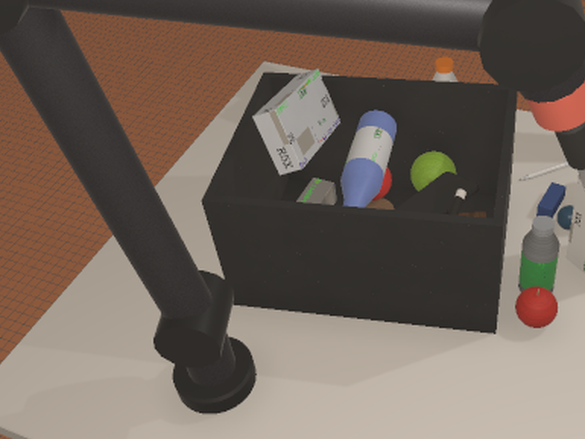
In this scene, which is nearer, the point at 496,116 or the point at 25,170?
the point at 496,116

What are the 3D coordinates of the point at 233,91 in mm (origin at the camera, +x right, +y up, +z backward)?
(-212, 459, -2927)

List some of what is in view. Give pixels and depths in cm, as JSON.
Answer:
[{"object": "block", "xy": [552, 199], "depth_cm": 127.4}, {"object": "bottle", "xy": [368, 158], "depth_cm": 115.9}]

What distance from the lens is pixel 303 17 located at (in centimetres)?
65.5

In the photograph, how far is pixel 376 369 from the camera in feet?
3.68

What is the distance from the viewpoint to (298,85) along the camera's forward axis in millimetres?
1190

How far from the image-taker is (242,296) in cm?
122.4

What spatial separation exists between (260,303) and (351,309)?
142 mm

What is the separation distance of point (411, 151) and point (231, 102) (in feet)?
1.51

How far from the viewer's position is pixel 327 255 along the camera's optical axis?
110.7cm

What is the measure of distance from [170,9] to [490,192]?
791 mm

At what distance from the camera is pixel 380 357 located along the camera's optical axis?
113.6 cm

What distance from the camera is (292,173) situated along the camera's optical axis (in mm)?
1419

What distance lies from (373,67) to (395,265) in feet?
6.39

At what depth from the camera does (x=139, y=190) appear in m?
0.88

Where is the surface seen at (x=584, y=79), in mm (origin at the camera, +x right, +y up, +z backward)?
(248, 119, -667)
